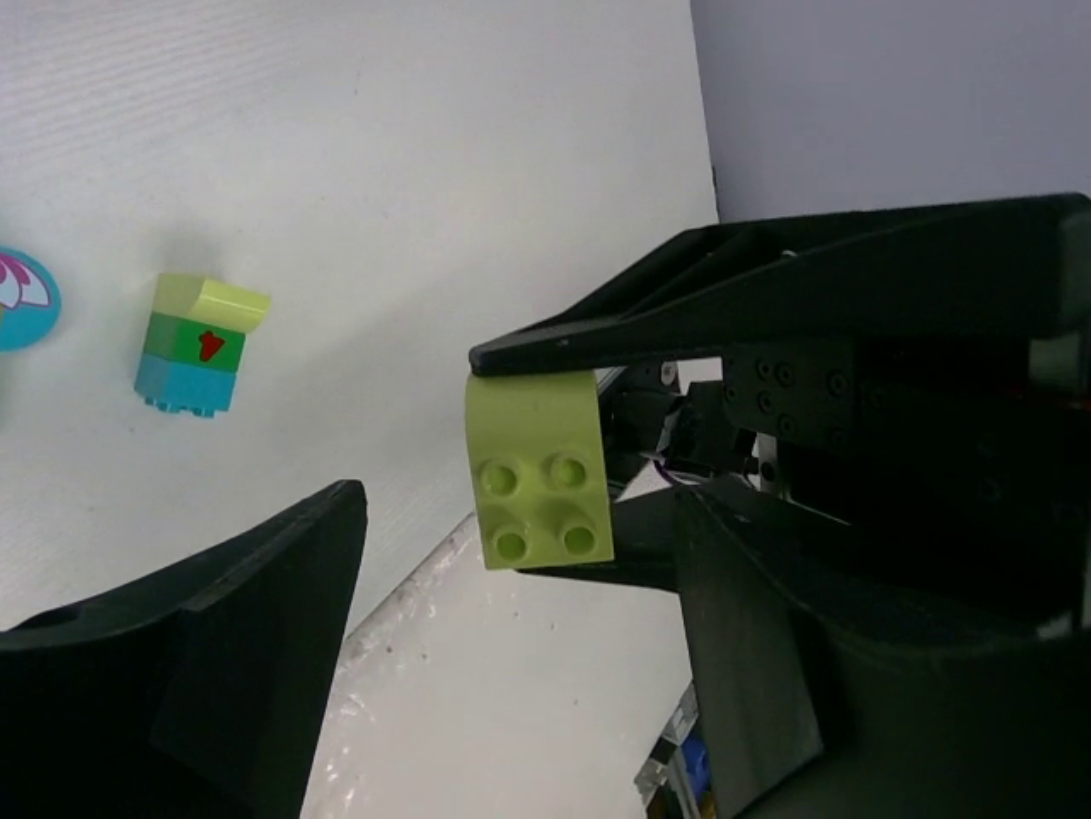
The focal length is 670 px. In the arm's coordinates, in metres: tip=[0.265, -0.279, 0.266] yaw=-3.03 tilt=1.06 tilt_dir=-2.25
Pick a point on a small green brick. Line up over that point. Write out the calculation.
Small green brick: at (176, 340)
Going straight down, the gripper lands at: (503, 492)
Gap right in the picture ≈ 0.020 m (as if seen from straight overhead; perspective puts the point's pixel left of the landing spot)
Gap up in the picture ≈ 0.020 m
Picture right, in the arm's axes = (cos(yaw), sin(yaw)) = (cos(-3.03), sin(-3.03)) = (-0.994, -0.111)
Picture up, in the arm's axes = (-sin(yaw), cos(yaw)) = (0.111, -0.994)
Move = gap right × picture right + gap up × picture up = 0.020 × (-0.994, -0.111) + 0.020 × (0.111, -0.994) = (-0.018, -0.022) m
Goal = tip + move = (0.265, -0.279) + (-0.018, -0.022) = (0.247, -0.301) m
Length of the move = √((-0.018)² + (-0.022)²) = 0.028 m
Lined up before the move (within 0.02 m)? 0.028 ≥ 0.02, so no
